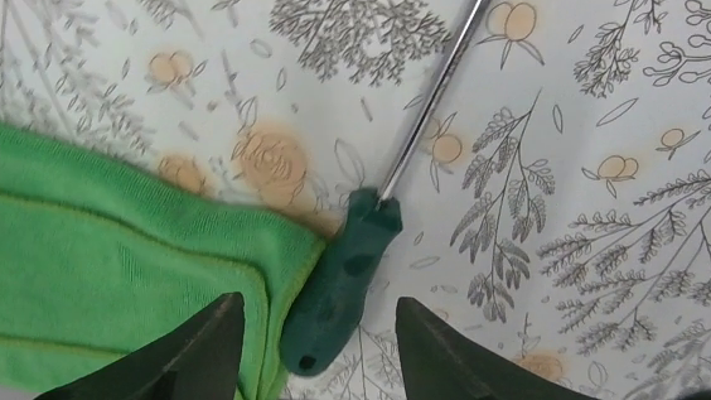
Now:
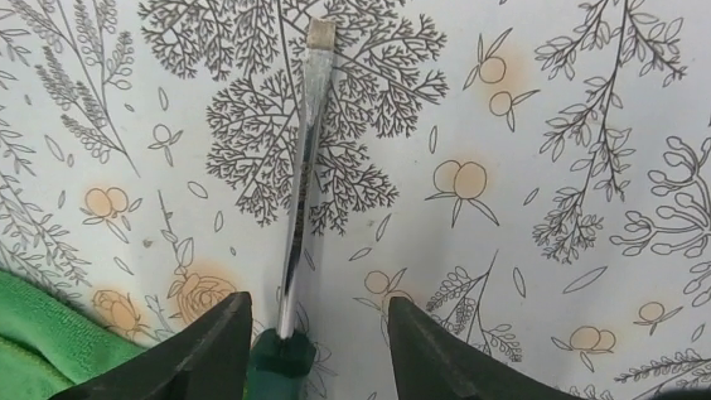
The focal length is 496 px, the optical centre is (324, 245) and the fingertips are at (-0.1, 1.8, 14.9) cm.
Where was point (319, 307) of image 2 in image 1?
[375, 158]
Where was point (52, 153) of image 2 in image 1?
[114, 21]
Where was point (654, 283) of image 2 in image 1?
[678, 110]
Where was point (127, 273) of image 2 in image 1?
[192, 138]
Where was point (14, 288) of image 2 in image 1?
[85, 161]
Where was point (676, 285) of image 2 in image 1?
[697, 111]
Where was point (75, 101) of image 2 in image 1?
out of view
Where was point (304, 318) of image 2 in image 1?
[360, 168]
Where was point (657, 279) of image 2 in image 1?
[681, 106]
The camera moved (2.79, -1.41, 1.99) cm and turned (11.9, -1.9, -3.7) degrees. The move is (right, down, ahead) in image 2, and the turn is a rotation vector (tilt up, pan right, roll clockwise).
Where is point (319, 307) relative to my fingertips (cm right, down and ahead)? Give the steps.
Match in image 1: (375, 158)
Lens distortion: small
Without the rotation = (375, 158) rotated by (-11.9, 1.9, 3.7) degrees = (393, 266)
Shift in x = 393 - 319 = 74 px
Pixels from centre = 393 - 324 = 69 px
Depth = (focal length * move right - pixels from centre * move ahead) / shift = (496 * 2.79 - 69 * 1.99) / 74 = (1383.84 - 137.31) / 74 = 1246.53 / 74 = 16.8 cm
Right of the camera = (x - centre x) * depth / focal length = (319 - 324) * 16.8 / 496 = -0.2 cm
Down from the camera = (y - centre y) * depth / focal length = (307 - 245) * 16.8 / 496 = 2.1 cm
From the fingertips = (right, down, depth) - fingertips = (-0.2, 2.1, 16.8) - (-0.1, 1.8, 14.9) = (-0.1, 0.3, 1.9) cm
Between the fingers? maybe
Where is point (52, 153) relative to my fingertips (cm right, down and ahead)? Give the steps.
Match in image 1: (114, 21)
Lens distortion: small
Without the rotation = (114, 21) rotated by (-11.9, 1.9, 3.7) degrees = (157, 127)
Shift in x = 157 - 52 = 105 px
Pixels from centre = 157 - 324 = -167 px
Depth = (focal length * move right - pixels from centre * move ahead) / shift = (496 * 2.79 - (-167) * 1.99) / 105 = (1383.84 - (-332.33)) / 105 = 1716.17 / 105 = 16.3 cm
Right of the camera = (x - centre x) * depth / focal length = (52 - 324) * 16.3 / 496 = -8.9 cm
Down from the camera = (y - centre y) * depth / focal length = (153 - 245) * 16.3 / 496 = -3.0 cm
From the fingertips = (right, down, depth) - fingertips = (-8.9, -3.0, 16.3) - (-0.1, 1.8, 14.9) = (-8.8, -4.8, 1.4) cm
Between the fingers? no
